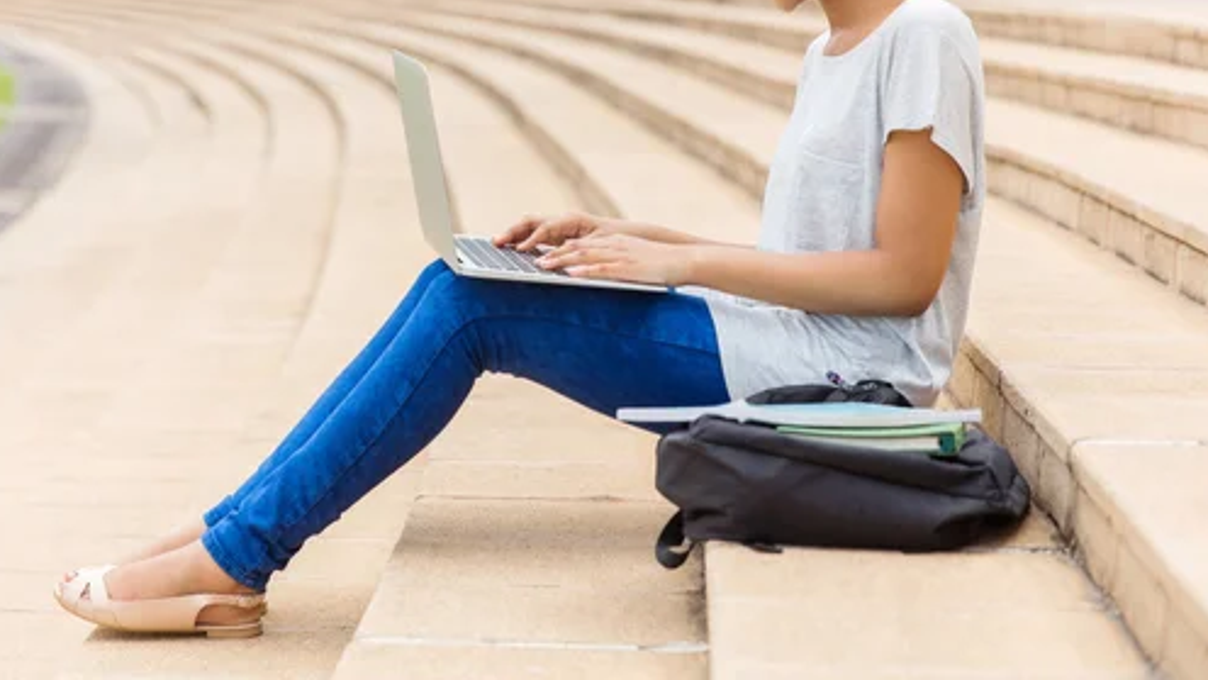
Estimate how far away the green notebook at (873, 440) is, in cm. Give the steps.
Endpoints: (776, 431), (967, 429)
True size: about 27.0 cm
Apparent size = sqrt((967 - 776)^2 + (431 - 429)^2) = 191 px
Focal length: about 2070 px
Depth = focal length * true size / apparent size = 2070 * 27.0 / 191 = 292.6 cm
